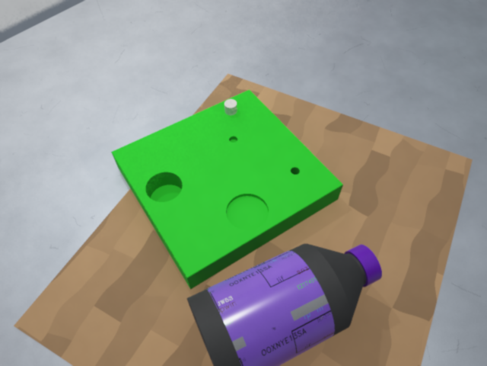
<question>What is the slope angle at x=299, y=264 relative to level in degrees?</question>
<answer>21°</answer>
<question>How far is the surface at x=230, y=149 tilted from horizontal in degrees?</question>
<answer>0°</answer>
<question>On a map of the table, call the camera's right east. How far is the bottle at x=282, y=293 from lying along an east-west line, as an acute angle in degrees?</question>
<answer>26°</answer>
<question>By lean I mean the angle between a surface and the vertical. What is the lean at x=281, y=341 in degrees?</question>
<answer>42°</answer>
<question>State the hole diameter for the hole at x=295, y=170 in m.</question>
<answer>0.01 meters</answer>
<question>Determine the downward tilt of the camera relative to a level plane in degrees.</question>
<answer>55°</answer>
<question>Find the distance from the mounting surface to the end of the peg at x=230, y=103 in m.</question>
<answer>0.01 meters</answer>
